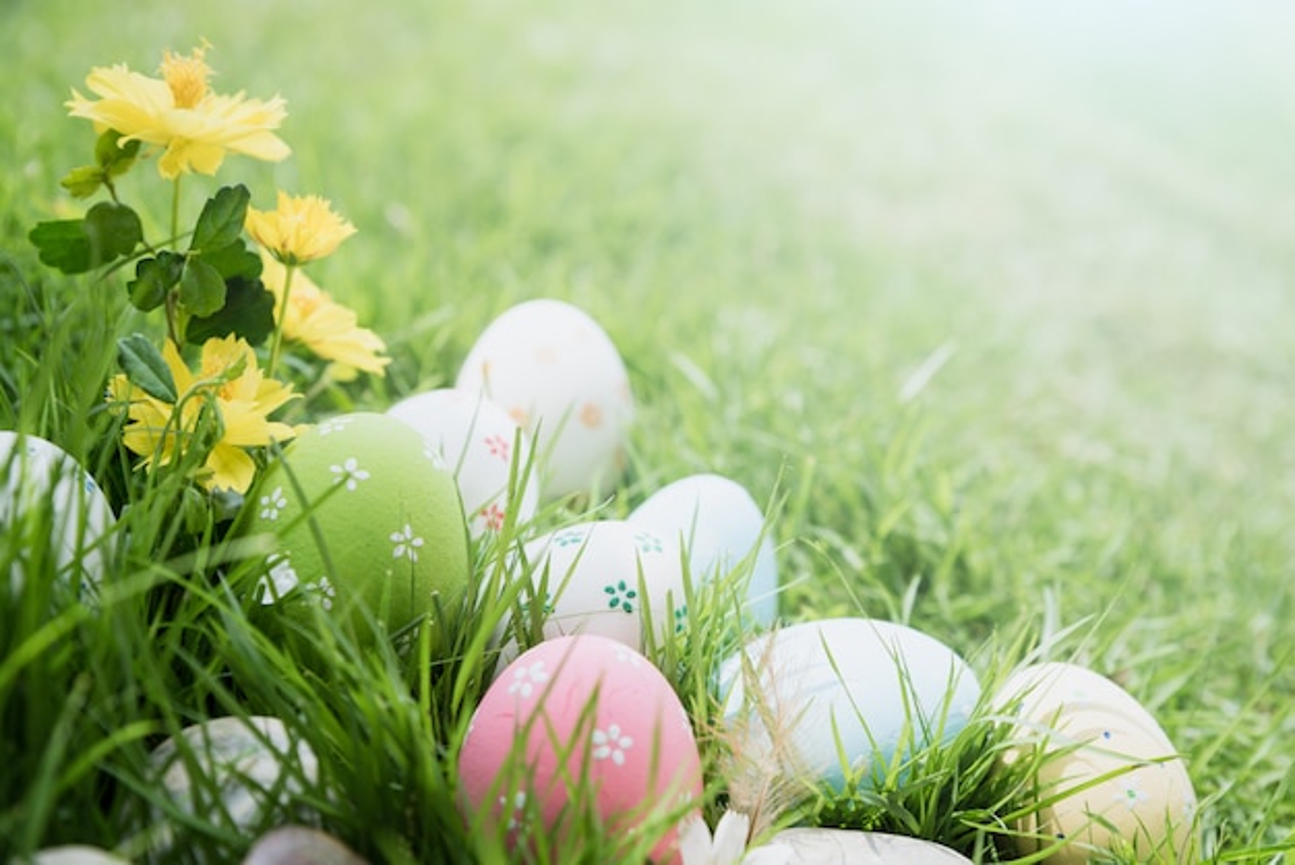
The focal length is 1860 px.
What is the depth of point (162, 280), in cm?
41.5
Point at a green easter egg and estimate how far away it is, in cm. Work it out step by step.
Position in the image: (360, 524)
Edge pixels: (272, 462), (460, 597)
Apparent size = √((460 - 272)² + (597 - 462)²) = 231 px
True size ≈ 5.1 cm
Depth = focal length × true size / apparent size = 1860 × 5.1 / 231 = 41.1 cm
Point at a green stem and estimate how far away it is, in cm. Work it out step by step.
Position in the image: (172, 294)
Edge pixels: (176, 174), (176, 348)
Apparent size = 348 - 174 = 174 px
True size ≈ 4.0 cm
Depth = focal length × true size / apparent size = 1860 × 4.0 / 174 = 42.8 cm
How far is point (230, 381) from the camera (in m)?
0.411
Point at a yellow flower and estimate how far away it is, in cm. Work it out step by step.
Position in the image: (181, 114)
Edge pixels: (73, 92), (290, 152)
Apparent size = √((290 - 73)² + (152 - 92)²) = 225 px
True size ≈ 4.9 cm
Depth = focal length × true size / apparent size = 1860 × 4.9 / 225 = 40.5 cm
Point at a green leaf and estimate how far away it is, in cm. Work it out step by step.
Position in the image: (238, 315)
Edge pixels: (185, 338), (274, 299)
Apparent size = √((274 - 185)² + (338 - 299)²) = 97 px
True size ≈ 2.3 cm
Depth = focal length × true size / apparent size = 1860 × 2.3 / 97 = 44.1 cm
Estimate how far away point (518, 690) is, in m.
0.379
